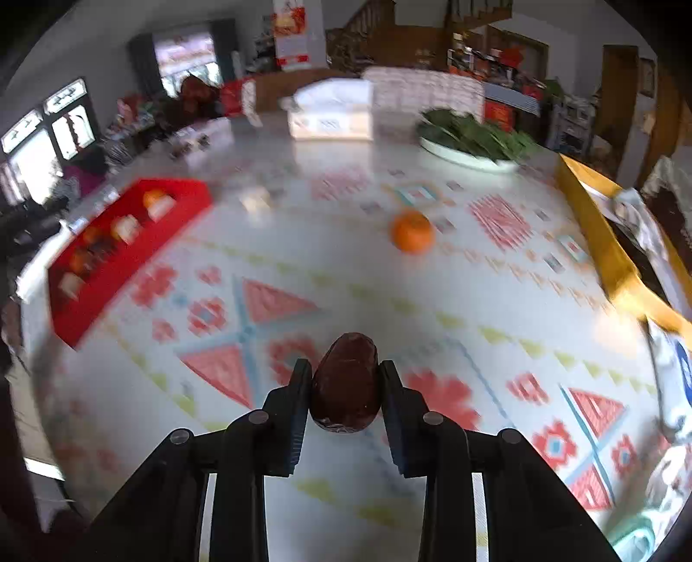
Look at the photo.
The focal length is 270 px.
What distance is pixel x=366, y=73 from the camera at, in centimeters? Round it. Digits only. 66
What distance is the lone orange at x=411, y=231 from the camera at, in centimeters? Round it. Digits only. 19
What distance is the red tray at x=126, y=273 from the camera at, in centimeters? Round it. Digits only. 20
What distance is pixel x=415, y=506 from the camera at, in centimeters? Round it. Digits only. 9
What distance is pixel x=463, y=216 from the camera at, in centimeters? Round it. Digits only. 23
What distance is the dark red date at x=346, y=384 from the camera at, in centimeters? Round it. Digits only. 10
